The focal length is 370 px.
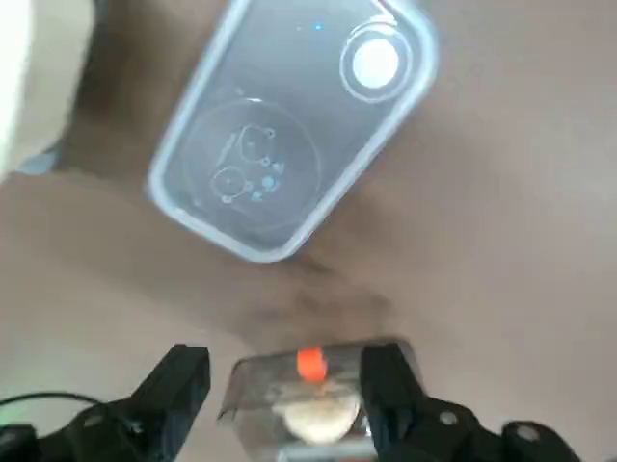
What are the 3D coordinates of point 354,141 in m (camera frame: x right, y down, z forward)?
(0.027, -0.058, 0.233)

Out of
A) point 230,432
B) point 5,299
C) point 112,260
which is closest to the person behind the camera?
point 112,260

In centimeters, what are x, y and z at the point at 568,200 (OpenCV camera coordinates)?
(17.3, -2.3, 24.9)

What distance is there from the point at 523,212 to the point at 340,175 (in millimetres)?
130

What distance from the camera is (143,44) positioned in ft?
0.684

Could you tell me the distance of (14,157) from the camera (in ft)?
0.488

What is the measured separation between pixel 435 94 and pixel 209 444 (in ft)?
1.371

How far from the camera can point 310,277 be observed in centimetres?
29.0

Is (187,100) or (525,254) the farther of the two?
(525,254)

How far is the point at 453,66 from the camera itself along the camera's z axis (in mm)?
210

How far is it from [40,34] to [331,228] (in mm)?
187

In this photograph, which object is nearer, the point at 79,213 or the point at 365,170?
the point at 365,170

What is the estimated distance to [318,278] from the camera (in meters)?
0.290

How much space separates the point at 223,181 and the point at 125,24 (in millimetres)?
102

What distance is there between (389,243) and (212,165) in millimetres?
135

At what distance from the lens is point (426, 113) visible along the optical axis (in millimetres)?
223

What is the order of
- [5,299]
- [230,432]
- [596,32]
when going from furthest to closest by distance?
1. [230,432]
2. [5,299]
3. [596,32]

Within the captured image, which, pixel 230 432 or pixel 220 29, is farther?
pixel 230 432

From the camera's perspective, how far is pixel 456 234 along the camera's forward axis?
0.872 feet

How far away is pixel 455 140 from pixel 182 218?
18.9 cm

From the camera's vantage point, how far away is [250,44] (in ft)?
0.676

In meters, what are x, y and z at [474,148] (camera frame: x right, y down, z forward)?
(0.103, -0.054, 0.233)

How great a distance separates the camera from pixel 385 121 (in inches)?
8.88
